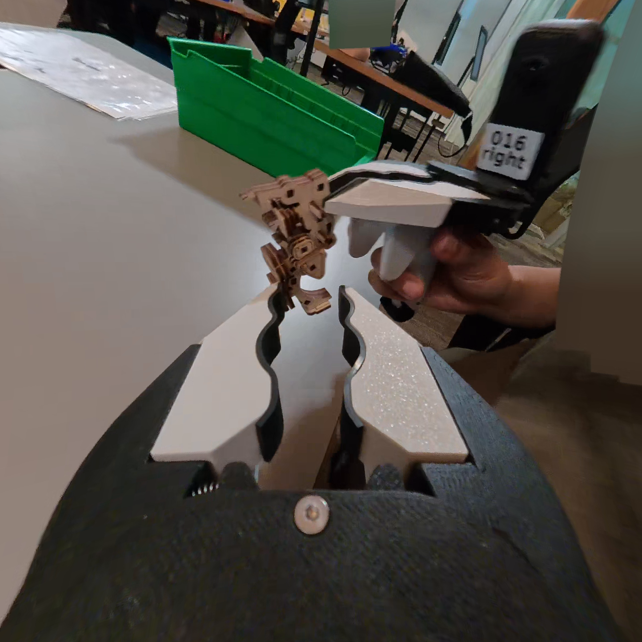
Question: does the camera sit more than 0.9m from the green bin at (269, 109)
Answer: No

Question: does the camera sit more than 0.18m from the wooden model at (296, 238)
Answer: No

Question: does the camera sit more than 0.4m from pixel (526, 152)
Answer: No

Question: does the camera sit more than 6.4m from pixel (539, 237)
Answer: No

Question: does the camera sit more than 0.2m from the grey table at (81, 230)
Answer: Yes

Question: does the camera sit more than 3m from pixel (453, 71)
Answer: Yes

